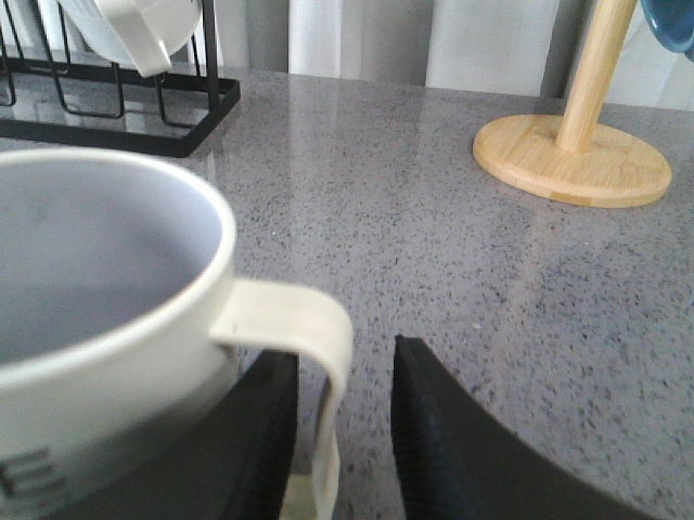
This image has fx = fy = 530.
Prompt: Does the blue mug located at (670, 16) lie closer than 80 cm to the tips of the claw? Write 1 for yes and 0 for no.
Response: 1

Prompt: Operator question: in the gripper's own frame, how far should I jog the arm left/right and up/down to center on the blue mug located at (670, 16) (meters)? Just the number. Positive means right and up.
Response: 0.197, 0.089

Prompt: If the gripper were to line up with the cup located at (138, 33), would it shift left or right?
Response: left

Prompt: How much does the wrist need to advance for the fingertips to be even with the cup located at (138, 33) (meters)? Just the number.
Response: 0.221

